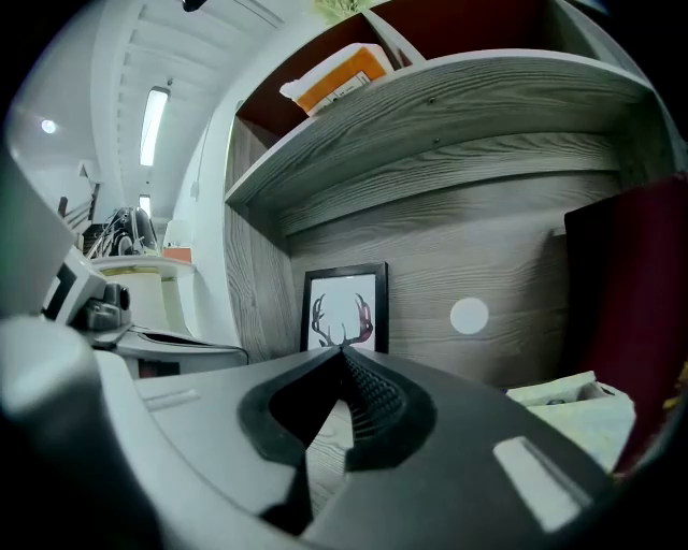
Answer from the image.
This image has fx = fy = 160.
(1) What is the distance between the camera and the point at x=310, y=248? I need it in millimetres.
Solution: Approximately 302 mm
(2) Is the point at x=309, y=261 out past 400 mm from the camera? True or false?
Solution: False
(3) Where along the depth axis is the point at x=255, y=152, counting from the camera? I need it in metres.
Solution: Approximately 0.270 m
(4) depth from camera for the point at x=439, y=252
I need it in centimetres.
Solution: Approximately 19.0 cm
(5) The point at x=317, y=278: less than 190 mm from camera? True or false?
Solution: False
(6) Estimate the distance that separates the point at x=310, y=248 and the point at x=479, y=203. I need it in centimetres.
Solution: Approximately 27.6 cm
